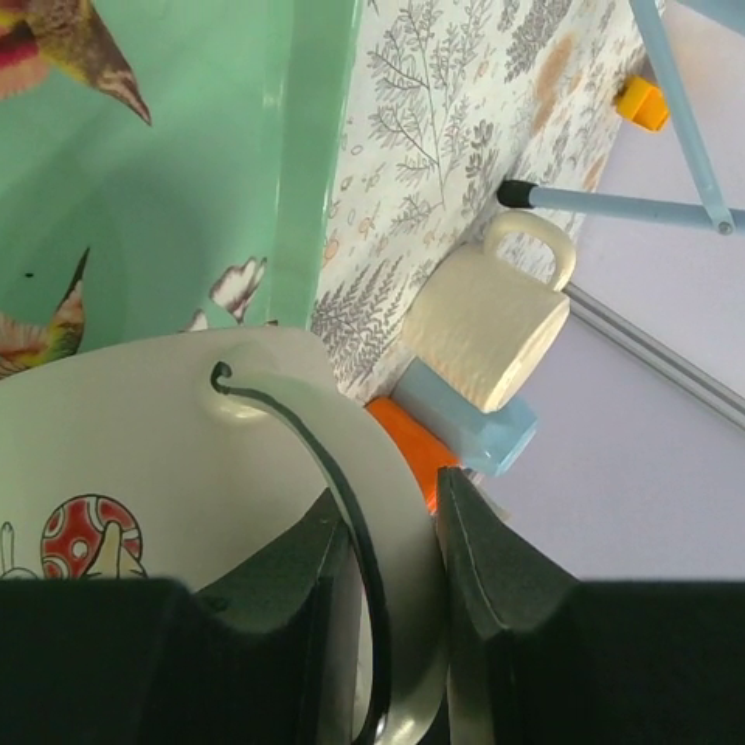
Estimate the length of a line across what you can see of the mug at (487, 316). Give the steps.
Real size: about 12.7 cm
Endpoints: (439, 374), (561, 229)
Size in the image = sqrt((561 - 439)^2 + (374 - 229)^2) = 189 px
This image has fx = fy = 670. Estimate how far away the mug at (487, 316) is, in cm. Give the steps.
Distance from the camera = focal length * real size / size in the image = 670 * 12.7 / 189 = 45.0 cm
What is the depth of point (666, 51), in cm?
32.3
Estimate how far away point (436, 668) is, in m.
0.112
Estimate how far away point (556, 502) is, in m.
0.880
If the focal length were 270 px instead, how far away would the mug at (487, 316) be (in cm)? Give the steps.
Distance from the camera = focal length * real size / size in the image = 270 * 12.7 / 189 = 18.1 cm
